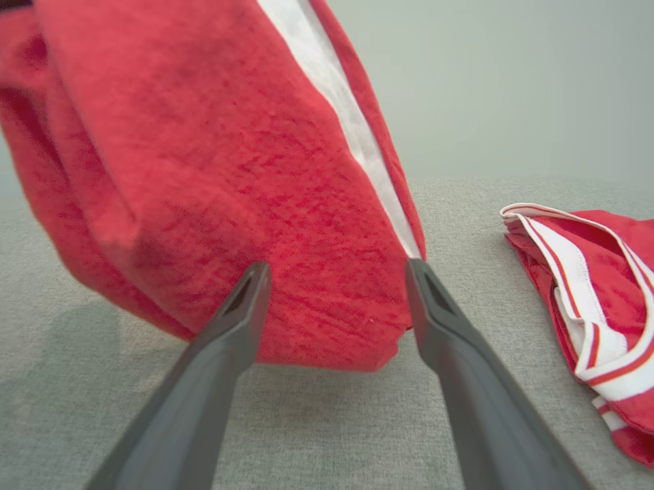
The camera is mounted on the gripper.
Where along the depth axis is the spot at column 595, row 58, counting from the camera (inches)?
Approx. 22.8 inches
How far back from the lens is the spot at column 18, row 334 (inches)?
Approx. 9.0 inches
Please determine whether the spot at column 462, row 349 is closer to the camera than the spot at column 368, row 441. (Y/N)
Y
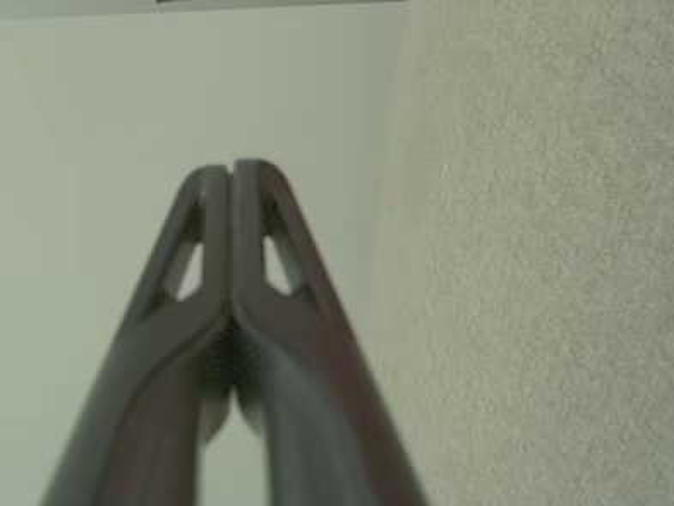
Where along the depth axis is the spot at column 597, row 354, counting from the camera (inches)?
Approx. 10.5 inches
How far back from the lens is the spot at column 568, row 475 (inches)?
Approx. 11.5 inches
Please determine whether the spot at column 349, row 50 is closer to the camera than the spot at column 616, row 155. (Y/N)
N
